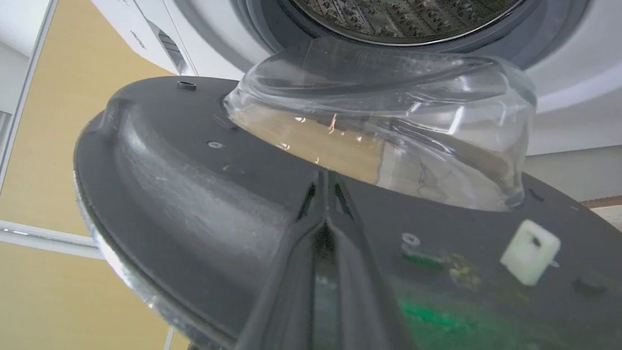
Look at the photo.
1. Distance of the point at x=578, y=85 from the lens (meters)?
0.283 metres
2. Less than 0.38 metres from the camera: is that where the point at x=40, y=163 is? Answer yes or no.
no
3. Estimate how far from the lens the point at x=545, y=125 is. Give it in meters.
0.388 metres
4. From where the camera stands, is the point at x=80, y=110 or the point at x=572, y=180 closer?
the point at x=572, y=180
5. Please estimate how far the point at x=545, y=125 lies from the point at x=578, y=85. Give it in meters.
0.119 metres
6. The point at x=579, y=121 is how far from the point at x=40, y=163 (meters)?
1.434 metres
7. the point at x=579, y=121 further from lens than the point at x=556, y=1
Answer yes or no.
yes
